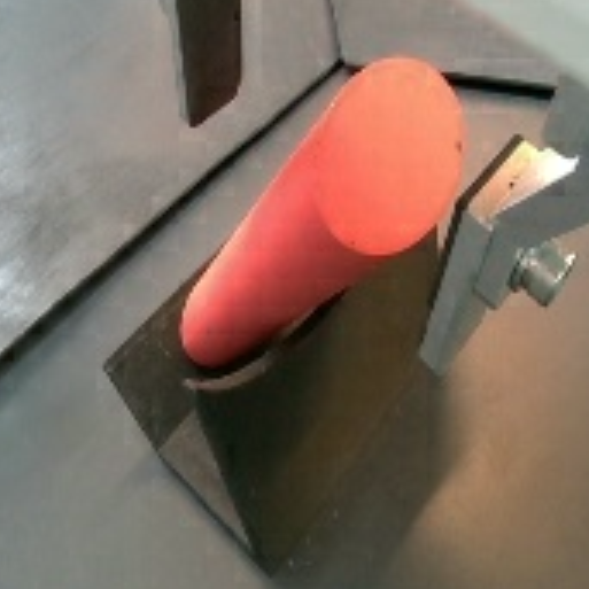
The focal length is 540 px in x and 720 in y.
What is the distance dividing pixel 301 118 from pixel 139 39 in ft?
0.449

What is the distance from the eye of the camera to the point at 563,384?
0.217 m

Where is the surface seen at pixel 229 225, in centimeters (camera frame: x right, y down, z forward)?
(-4.5, -3.5, 37.2)

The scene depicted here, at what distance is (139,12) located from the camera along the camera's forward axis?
0.432m

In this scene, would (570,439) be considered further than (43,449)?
No

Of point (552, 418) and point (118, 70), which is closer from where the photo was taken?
point (552, 418)

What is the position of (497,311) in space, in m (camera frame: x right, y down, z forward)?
(0.094, 0.006, 0.251)

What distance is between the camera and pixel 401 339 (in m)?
0.228

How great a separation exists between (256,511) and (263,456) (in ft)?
0.052

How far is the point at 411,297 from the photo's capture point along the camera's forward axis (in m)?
0.227

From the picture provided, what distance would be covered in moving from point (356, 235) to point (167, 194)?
0.958 ft

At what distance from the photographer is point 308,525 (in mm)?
208

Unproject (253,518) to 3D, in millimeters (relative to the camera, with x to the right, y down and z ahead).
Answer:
(-14, 58, 186)

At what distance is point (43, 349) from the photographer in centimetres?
34.3

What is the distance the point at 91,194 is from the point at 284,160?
14.1 cm

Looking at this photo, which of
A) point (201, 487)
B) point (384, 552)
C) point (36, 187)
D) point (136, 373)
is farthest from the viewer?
point (36, 187)

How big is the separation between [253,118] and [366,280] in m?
0.267

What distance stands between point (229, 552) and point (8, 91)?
31.0 cm

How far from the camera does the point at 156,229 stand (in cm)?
39.8

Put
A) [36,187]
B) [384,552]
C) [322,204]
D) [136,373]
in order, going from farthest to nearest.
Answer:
[36,187], [136,373], [384,552], [322,204]

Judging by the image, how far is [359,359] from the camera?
8.25 inches

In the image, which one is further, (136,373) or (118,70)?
(118,70)

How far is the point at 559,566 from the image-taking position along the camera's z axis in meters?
0.174
